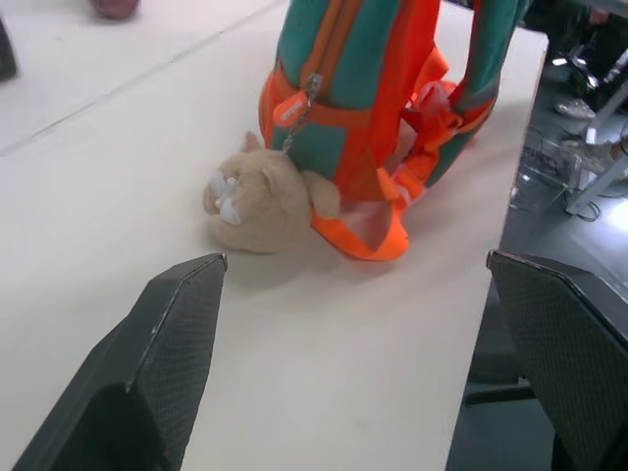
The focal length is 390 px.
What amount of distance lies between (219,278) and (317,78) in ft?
0.53

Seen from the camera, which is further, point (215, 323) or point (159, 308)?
point (215, 323)

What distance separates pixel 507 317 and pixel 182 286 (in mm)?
77

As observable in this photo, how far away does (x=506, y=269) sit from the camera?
0.10m

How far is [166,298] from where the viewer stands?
69mm

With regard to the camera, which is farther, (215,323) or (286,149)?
(286,149)

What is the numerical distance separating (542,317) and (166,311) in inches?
2.89

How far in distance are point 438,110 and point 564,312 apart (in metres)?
0.26

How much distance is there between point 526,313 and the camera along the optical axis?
0.09 m

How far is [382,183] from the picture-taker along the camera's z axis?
27.2 centimetres

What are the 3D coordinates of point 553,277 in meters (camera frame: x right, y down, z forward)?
(0.048, 0.008, 0.077)

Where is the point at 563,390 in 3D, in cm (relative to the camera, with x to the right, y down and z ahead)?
(4.7, 2.9, 7.2)

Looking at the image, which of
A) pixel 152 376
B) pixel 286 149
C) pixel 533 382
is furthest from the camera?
pixel 286 149

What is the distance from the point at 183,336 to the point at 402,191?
0.838ft

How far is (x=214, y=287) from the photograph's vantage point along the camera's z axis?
0.10m

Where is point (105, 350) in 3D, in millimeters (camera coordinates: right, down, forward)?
(-33, 18, 60)

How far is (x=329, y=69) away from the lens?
0.22 metres

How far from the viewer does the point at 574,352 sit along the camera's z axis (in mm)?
69

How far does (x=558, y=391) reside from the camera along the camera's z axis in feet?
0.24

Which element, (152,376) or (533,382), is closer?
(152,376)

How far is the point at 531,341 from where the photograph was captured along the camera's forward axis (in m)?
0.08

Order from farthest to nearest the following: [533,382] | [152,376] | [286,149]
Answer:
[286,149]
[533,382]
[152,376]
